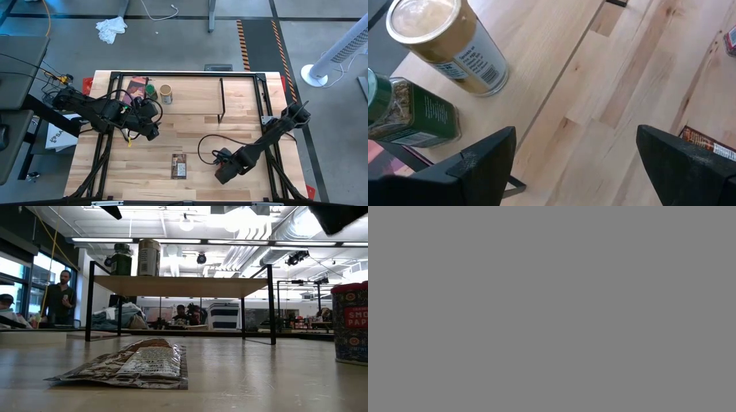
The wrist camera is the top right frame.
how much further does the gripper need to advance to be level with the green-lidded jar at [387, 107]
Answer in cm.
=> 4.2 centimetres.
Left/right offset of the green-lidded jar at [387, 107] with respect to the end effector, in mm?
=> 128 millimetres to the left.
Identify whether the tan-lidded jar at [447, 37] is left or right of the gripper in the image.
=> Left.
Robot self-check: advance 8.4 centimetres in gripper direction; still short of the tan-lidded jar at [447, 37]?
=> No.
